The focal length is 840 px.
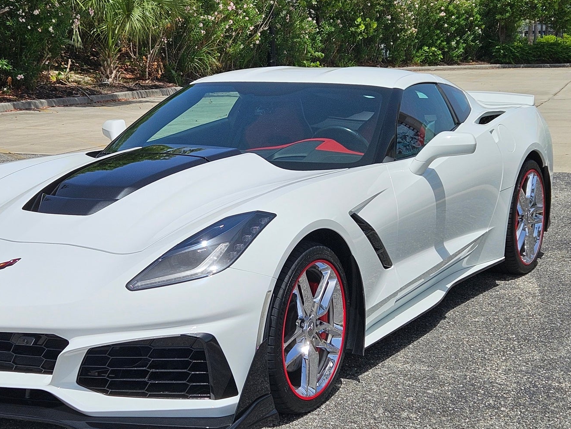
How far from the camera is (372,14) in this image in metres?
32.7

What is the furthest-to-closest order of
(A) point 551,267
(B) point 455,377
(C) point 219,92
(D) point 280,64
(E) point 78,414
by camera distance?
1. (D) point 280,64
2. (A) point 551,267
3. (C) point 219,92
4. (B) point 455,377
5. (E) point 78,414

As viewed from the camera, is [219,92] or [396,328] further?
[219,92]

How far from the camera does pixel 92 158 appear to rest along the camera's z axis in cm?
412

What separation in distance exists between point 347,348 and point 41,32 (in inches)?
647

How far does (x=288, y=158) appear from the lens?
3.87m

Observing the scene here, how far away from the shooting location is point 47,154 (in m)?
10.2

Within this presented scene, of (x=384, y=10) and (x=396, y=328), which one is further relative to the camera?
(x=384, y=10)

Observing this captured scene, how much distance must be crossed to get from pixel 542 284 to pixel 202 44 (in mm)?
19252

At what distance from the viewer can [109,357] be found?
2.66 meters

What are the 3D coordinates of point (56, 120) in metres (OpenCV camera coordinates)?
(-4.17, -1.71, 15.04)

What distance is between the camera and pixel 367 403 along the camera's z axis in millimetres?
3289

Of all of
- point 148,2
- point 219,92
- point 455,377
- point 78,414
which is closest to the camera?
point 78,414

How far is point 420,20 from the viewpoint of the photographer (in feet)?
119

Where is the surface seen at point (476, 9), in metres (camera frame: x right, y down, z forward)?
(8.90, -9.57, 39.66)

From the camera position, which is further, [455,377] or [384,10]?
[384,10]

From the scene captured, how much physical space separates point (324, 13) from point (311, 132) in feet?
90.5

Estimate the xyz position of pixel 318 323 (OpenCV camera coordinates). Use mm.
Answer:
(121, 409, 3158)

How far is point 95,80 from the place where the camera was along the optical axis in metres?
21.7

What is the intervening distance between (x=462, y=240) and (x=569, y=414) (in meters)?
1.28

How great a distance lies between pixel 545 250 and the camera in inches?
228

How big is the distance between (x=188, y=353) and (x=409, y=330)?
1786mm

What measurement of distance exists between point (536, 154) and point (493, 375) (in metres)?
2.13
